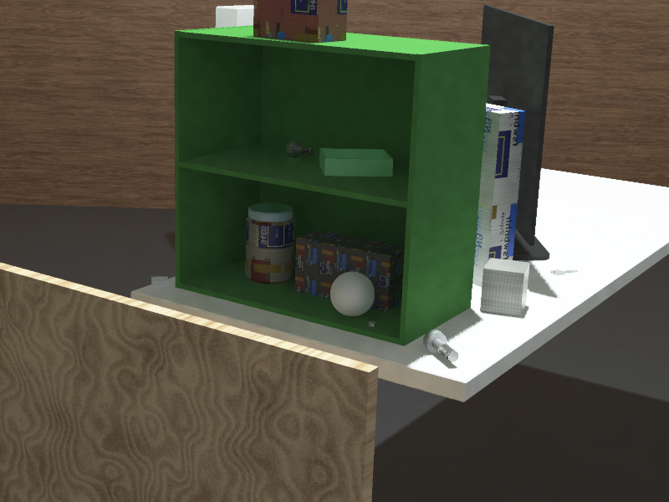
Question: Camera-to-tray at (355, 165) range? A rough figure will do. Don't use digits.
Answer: five feet

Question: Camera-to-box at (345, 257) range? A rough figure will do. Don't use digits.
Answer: five feet

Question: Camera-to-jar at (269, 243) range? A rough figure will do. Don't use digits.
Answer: six feet

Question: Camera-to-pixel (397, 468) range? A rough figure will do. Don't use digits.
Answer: nine feet

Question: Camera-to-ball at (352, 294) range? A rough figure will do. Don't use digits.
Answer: five feet

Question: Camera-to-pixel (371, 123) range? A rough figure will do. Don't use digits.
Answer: six feet

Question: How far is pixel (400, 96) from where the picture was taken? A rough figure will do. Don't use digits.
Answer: five feet

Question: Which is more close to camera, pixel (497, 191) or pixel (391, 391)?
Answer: pixel (497, 191)

